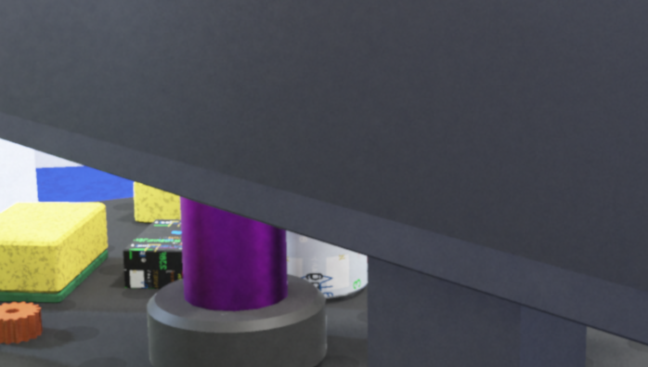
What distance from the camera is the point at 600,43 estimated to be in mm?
239

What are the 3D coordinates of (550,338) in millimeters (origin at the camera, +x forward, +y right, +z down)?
(290, 55, 38)

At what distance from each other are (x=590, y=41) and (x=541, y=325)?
78 mm

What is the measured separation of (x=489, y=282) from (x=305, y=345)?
32.3 cm

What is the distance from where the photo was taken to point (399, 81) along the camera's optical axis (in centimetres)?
28.7

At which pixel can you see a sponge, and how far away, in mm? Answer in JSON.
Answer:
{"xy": [32, 252], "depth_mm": 707}

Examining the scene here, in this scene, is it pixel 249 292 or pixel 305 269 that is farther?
pixel 305 269

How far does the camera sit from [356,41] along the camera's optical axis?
29.7 centimetres

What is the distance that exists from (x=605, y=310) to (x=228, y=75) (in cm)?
13.9

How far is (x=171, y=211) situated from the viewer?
87.8 cm

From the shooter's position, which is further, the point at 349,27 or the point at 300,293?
the point at 300,293

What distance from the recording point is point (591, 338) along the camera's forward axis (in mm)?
640

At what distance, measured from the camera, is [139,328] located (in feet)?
2.193

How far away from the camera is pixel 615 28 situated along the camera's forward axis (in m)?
0.236

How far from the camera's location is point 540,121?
0.835 feet

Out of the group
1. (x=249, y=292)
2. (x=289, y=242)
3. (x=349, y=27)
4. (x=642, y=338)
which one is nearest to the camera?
(x=642, y=338)

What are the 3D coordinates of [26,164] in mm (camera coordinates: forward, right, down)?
(2766, -686, -43)

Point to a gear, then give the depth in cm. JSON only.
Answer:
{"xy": [13, 322], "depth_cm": 64.7}

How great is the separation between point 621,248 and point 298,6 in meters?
0.114
